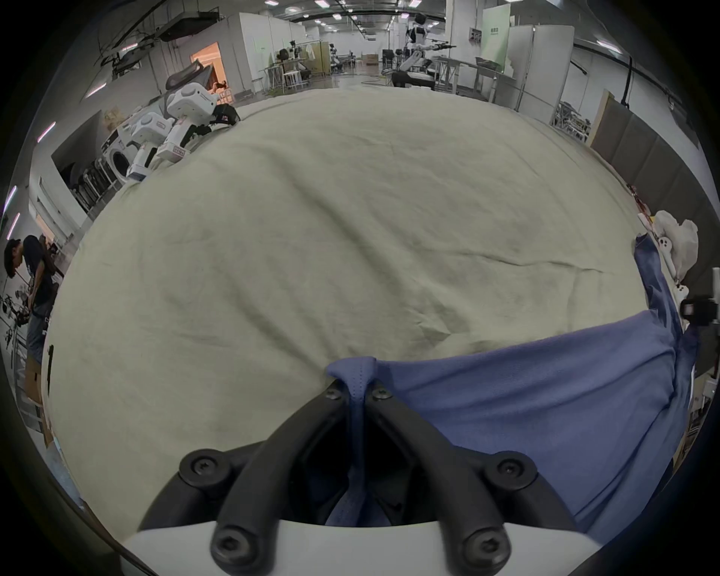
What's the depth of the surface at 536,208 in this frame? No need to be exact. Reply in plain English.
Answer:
Around 163 mm.
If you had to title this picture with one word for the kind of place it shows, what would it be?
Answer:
Lab
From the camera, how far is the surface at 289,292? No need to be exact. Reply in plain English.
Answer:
Roughly 123 mm.
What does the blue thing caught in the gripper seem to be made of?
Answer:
Soft fabric
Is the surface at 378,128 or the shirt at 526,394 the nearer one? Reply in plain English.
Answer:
It looks like the shirt at 526,394 is nearer.
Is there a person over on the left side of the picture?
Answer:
Yes, there is.
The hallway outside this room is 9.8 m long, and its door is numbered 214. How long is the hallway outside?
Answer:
The hallway outside is 9.8 m long.
